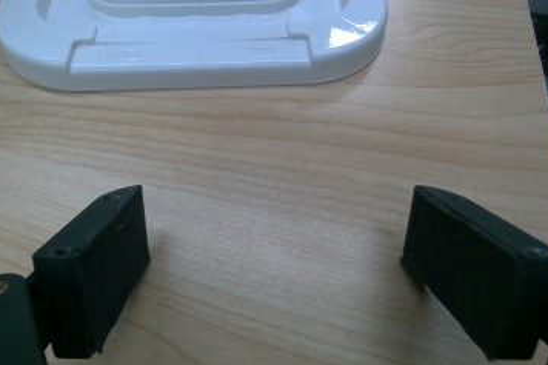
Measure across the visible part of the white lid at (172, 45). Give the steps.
Physical size ≈ 15.2 cm
Endpoints: (2, 45), (380, 45)
Size in pixels = 380 - 2 = 378 px
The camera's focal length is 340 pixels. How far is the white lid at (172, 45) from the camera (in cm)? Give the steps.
Distance = focal length · physical size / size in pixels = 340 · 15.2 / 378 = 13.7 cm
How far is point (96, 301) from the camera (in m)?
0.06
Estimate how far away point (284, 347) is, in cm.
9.0
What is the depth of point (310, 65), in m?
0.13
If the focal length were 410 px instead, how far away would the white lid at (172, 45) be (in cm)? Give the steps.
Distance = focal length · physical size / size in pixels = 410 · 15.2 / 378 = 16.5 cm
